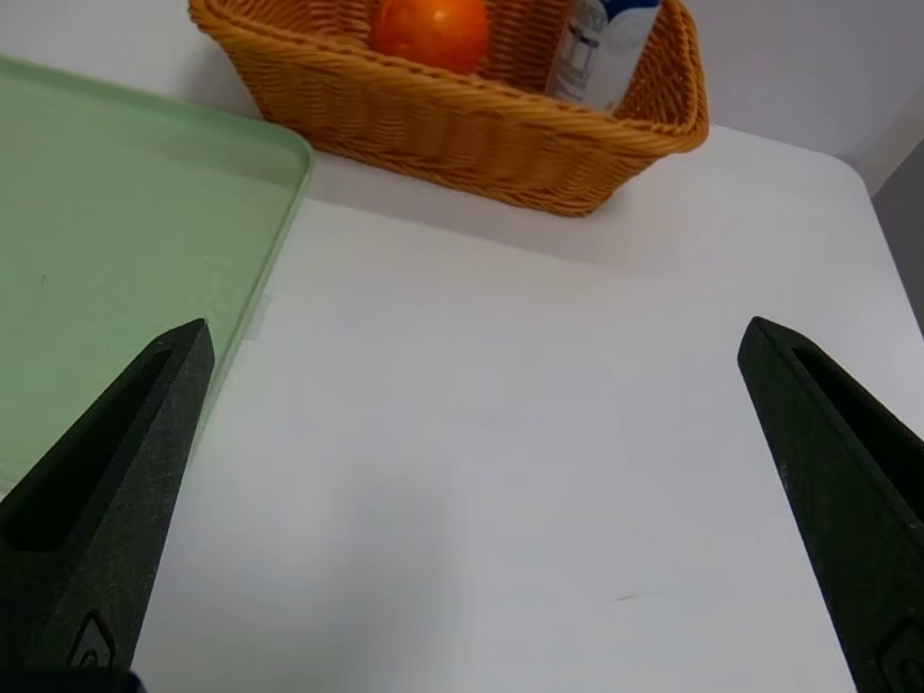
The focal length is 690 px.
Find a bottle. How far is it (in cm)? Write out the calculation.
Pixel: (600, 59)
Edge pixels: (566, 25), (641, 52)
Apparent size = sqrt((641 - 566)**2 + (52 - 25)**2) = 80 px
Physical size ~ 4.6 cm
Distance = focal length * physical size / apparent size = 690 * 4.6 / 80 = 39.7 cm
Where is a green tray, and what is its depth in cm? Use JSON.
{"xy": [61, 224], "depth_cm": 36.8}
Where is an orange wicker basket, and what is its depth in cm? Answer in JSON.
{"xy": [473, 133], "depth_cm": 39.3}
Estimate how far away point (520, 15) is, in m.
0.490
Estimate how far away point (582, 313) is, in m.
0.398
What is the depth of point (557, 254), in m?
0.423
